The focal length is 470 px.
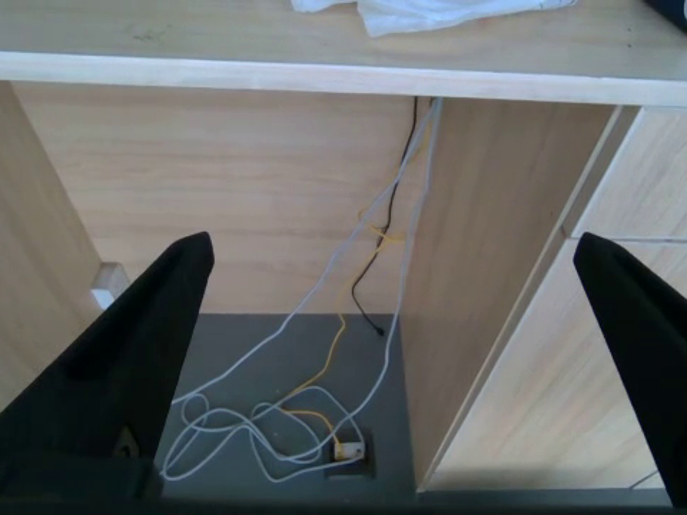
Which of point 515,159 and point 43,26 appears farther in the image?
point 515,159

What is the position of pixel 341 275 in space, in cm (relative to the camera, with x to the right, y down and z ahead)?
(-0.2, 4.5, 122.0)

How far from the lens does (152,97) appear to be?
0.884m

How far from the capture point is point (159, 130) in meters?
0.929

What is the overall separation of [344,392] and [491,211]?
2.413 feet

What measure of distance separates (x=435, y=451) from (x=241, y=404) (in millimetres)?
512

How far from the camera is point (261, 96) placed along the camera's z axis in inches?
34.45

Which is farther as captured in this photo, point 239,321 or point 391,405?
point 239,321

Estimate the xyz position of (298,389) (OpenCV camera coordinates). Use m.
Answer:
(-0.109, 0.327, 1.201)

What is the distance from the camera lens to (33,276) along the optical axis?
3.067 ft

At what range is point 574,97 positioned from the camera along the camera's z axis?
0.995ft

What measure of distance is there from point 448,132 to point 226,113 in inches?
15.87

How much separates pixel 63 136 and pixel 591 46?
3.051 feet

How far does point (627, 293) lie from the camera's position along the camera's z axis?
3.94 inches

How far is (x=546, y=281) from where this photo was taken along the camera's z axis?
0.458 meters

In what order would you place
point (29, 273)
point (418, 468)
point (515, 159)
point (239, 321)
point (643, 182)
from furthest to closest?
point (239, 321), point (418, 468), point (29, 273), point (515, 159), point (643, 182)

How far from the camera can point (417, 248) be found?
1.081m

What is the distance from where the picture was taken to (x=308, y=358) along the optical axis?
1257 mm

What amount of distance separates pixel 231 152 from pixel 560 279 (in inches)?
27.58

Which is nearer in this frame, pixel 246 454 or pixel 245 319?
pixel 246 454

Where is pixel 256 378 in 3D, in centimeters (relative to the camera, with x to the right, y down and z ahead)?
(-21.4, 30.3, 122.2)

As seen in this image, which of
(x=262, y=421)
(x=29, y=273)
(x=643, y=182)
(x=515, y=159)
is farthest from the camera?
(x=262, y=421)

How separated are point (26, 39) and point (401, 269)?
38.18 inches
